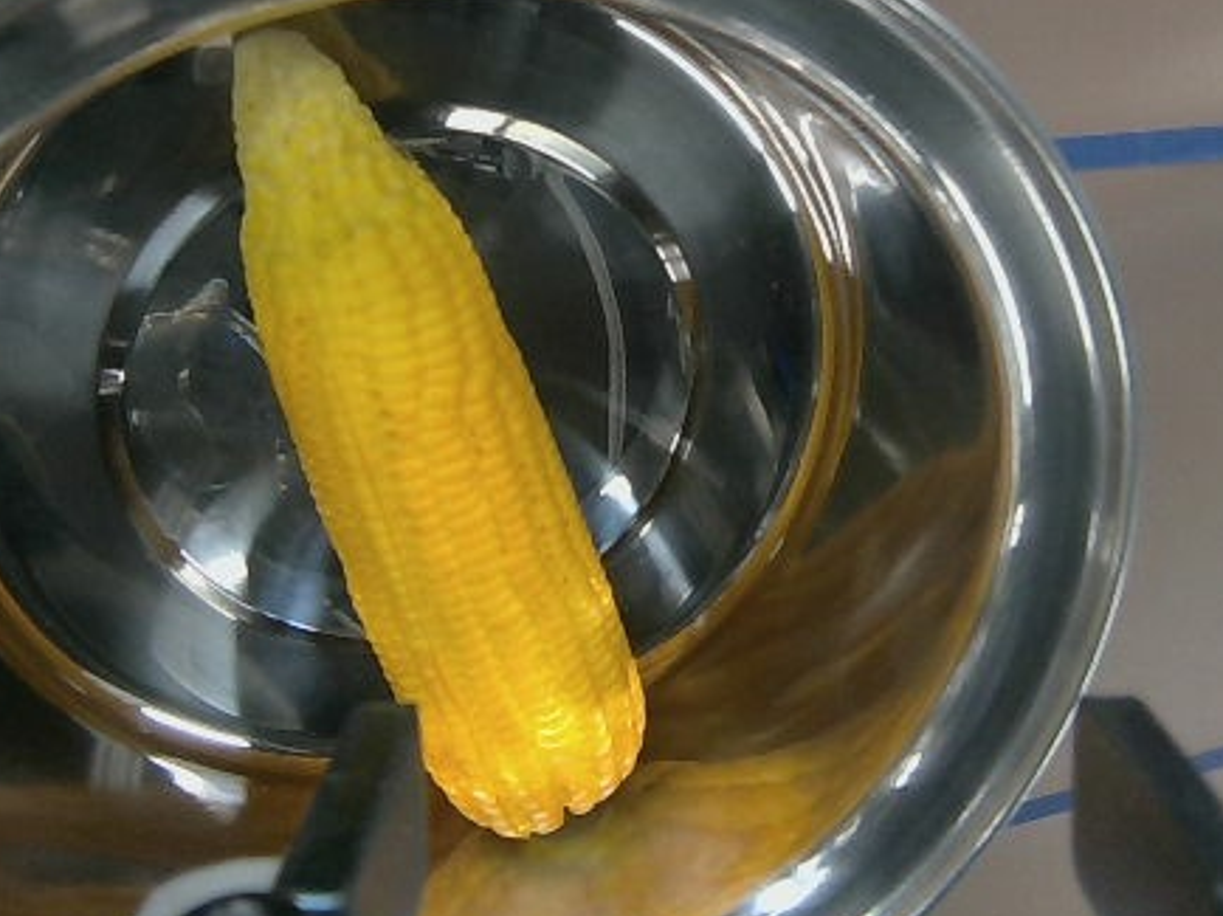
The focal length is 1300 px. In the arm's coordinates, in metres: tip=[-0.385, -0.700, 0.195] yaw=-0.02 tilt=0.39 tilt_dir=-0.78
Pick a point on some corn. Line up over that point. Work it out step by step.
Corn: at (410, 404)
Where the gripper would land: (539, 376)
Gap right in the picture ≈ -0.027 m
Gap up in the picture ≈ 0.004 m
Picture right, in the arm's axes = (cos(yaw), sin(yaw)) = (cos(-0.02), sin(-0.02)) = (1.000, -0.020)
Picture up, in the arm's axes = (-sin(yaw), cos(yaw)) = (0.020, 1.000)
Move = gap right × picture right + gap up × picture up = -0.027 × (1.000, -0.020) + 0.004 × (0.020, 1.000) = (-0.027, 0.005) m
Goal = tip + move = (-0.385, -0.700) + (-0.027, 0.005) = (-0.412, -0.695) m
Length of the move = √((-0.027)² + 0.005²) = 0.027 m
Lined up to begin with (within 0.02 m)? 0.027 ≥ 0.02, so no
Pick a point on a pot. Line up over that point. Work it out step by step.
Pot: at (52, 666)
Where the gripper would land: (539, 376)
Gap right in the picture ≈ -0.102 m
Gap up in the picture ≈ -0.058 m
Picture right, in the arm's axes = (cos(yaw), sin(yaw)) = (cos(-0.02), sin(-0.02)) = (1.000, -0.020)
Picture up, in the arm's axes = (-sin(yaw), cos(yaw)) = (0.020, 1.000)
Move = gap right × picture right + gap up × picture up = -0.102 × (1.000, -0.020) + (-0.058) × (0.020, 1.000) = (-0.103, -0.056) m
Goal = tip + move = (-0.385, -0.700) + (-0.103, -0.056) = (-0.488, -0.756) m
Length of the move = √((-0.103)² + (-0.056)²) = 0.117 m
Lined up to begin with (within 0.02 m)? 0.117 ≥ 0.02, so no
